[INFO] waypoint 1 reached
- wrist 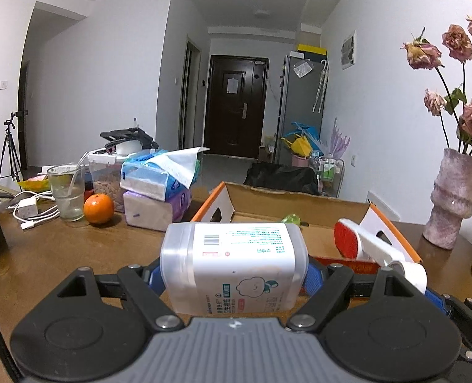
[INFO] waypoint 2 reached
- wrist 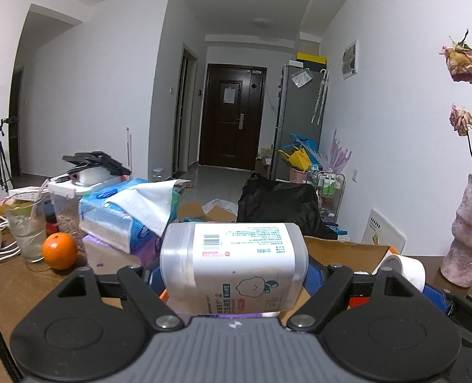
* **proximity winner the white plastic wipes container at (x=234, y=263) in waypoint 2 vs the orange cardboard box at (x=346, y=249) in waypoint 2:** the white plastic wipes container
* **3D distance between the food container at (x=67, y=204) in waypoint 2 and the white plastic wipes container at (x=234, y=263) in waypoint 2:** 34.6 centimetres
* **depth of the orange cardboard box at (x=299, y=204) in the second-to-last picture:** 47.1 centimetres
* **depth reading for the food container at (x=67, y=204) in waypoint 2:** 31.5 centimetres
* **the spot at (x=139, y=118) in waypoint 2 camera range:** 238.7 centimetres
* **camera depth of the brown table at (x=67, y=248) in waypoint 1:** 30.8 centimetres
